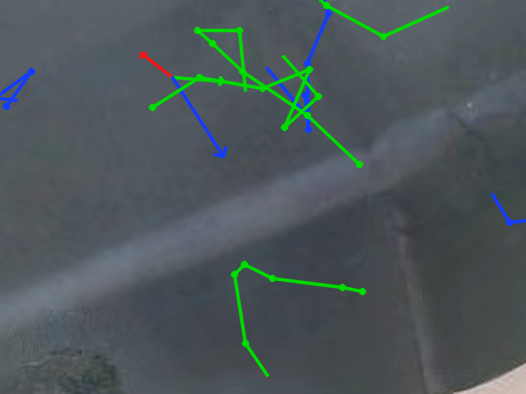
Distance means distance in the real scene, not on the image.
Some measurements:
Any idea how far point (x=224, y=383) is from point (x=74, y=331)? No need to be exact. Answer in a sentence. The distance is about 2in.
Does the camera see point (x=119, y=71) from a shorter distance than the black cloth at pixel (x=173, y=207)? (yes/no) No
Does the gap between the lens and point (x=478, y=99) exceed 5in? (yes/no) Yes
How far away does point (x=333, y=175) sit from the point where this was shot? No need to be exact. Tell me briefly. 8in or so.
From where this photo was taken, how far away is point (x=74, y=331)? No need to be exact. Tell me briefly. Roughly 8in.
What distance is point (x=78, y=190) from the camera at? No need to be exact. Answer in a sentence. The depth is 9in.
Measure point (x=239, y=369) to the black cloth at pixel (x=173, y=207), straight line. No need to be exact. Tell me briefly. roughly 2in
